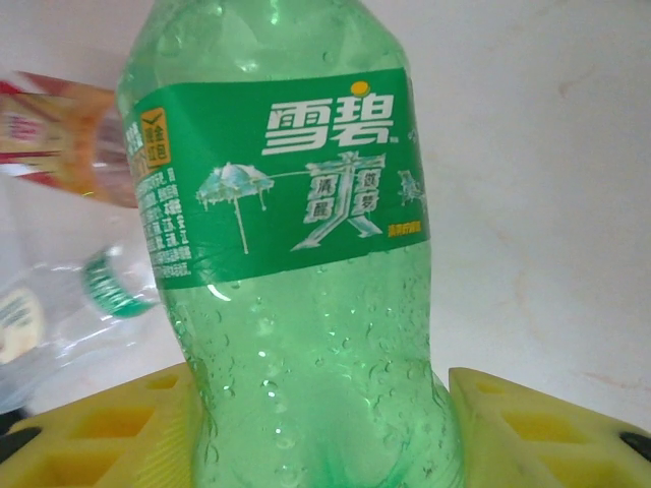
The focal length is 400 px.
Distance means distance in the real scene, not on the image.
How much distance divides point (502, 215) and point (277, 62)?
132 millimetres

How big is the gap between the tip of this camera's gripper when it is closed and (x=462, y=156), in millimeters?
121

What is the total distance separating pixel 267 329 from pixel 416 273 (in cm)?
2.8

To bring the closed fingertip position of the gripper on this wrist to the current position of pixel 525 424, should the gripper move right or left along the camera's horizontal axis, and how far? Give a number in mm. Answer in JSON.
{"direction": "right", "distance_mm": 34}

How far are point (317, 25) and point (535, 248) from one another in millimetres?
135

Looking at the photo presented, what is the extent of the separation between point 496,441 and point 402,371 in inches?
0.76

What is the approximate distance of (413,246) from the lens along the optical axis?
2.80 inches

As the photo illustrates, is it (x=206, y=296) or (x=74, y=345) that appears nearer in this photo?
(x=206, y=296)

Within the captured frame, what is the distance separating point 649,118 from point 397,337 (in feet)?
0.481

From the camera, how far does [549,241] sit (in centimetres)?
15.9

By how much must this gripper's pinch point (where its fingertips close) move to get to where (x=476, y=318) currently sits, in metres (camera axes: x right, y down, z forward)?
(0.064, -0.002, 0.076)

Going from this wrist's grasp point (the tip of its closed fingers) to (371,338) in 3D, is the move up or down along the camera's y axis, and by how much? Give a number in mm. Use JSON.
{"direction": "up", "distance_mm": 18}

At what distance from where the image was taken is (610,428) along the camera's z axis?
64mm

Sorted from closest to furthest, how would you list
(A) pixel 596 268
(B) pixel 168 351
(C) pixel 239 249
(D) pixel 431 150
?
(C) pixel 239 249, (A) pixel 596 268, (D) pixel 431 150, (B) pixel 168 351

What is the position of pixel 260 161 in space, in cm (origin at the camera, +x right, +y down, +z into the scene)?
(-0.9, -1.3, 6.0)

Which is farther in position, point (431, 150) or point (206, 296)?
point (431, 150)

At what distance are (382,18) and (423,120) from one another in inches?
2.09

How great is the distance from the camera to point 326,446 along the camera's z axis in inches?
2.47

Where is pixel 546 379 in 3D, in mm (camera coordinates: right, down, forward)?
(90, 55, 160)

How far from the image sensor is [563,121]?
0.514 ft

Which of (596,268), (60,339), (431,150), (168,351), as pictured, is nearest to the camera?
(596,268)

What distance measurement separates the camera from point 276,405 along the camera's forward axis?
2.47 inches

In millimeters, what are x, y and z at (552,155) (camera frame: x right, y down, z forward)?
(91, -35, 158)

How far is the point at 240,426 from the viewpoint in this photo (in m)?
0.064

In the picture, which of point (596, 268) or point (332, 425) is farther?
point (596, 268)

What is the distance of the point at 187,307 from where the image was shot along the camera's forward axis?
0.209ft

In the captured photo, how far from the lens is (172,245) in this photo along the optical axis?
6.2cm
